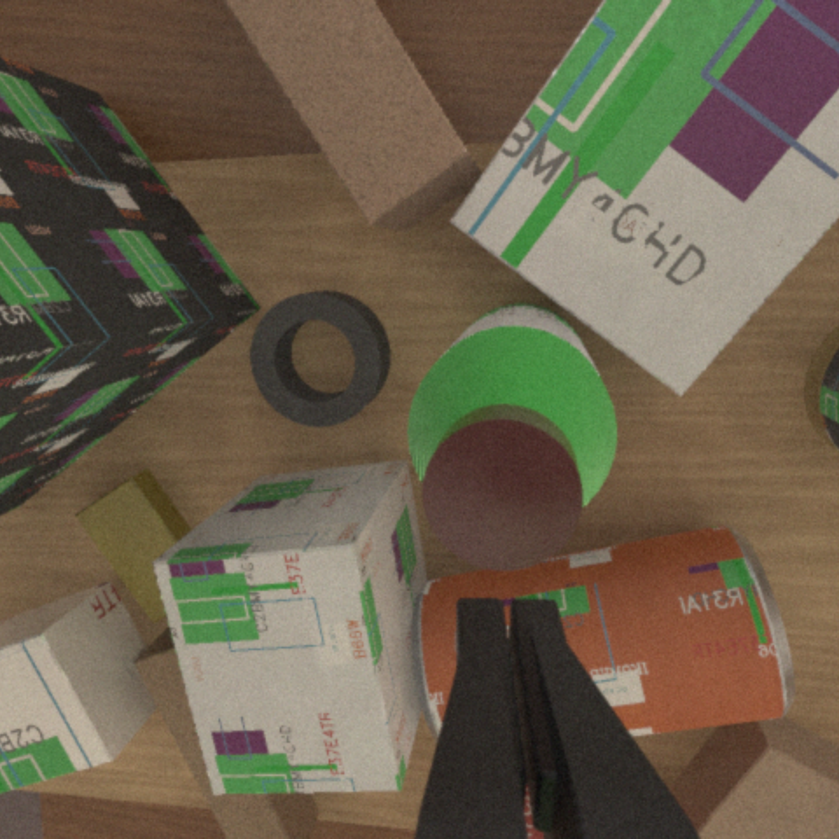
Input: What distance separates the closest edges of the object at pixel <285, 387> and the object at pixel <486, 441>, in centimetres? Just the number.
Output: 2.6
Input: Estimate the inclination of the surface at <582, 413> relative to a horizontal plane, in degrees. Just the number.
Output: 66
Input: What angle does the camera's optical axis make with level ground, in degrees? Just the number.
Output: 73
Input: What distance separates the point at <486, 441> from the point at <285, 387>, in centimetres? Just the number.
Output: 15.5
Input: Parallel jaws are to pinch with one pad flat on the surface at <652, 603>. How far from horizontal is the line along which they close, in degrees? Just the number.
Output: 43
